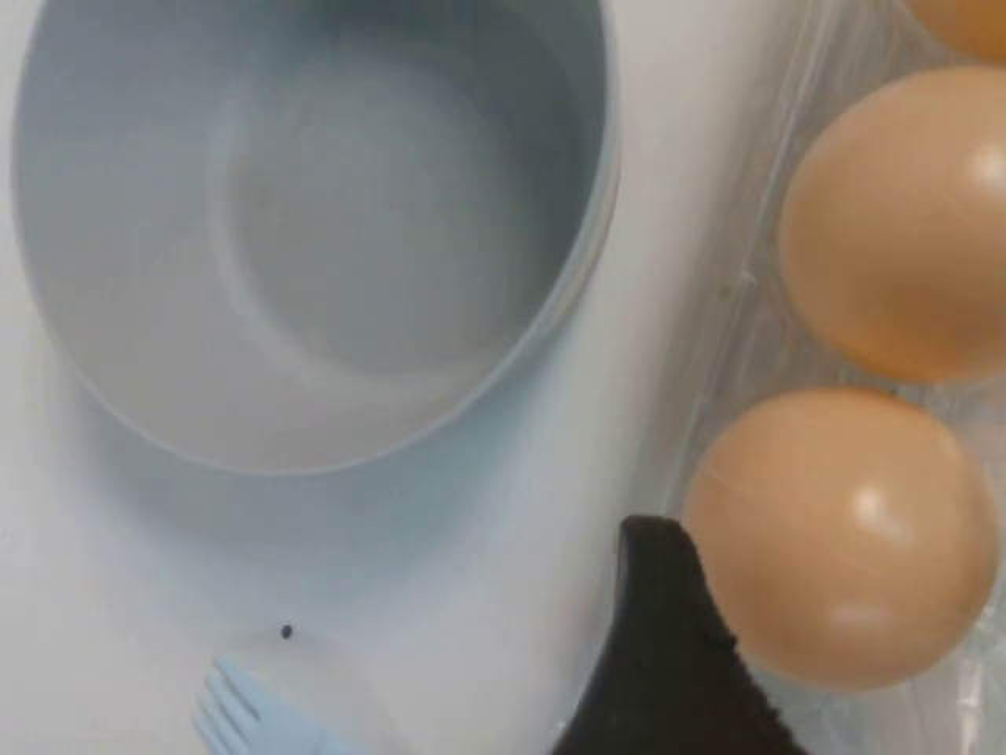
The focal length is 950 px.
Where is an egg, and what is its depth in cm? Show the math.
Location: (840, 518)
Endpoints: (792, 394), (902, 679)
Size in pixels = sqrt((902 - 792)^2 + (679 - 394)^2) = 305 px
Real size: about 4.6 cm
Distance = focal length * real size / size in pixels = 950 * 4.6 / 305 = 14.3 cm
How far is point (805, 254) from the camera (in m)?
0.145
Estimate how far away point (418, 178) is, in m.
0.230
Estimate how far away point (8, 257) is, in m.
0.288
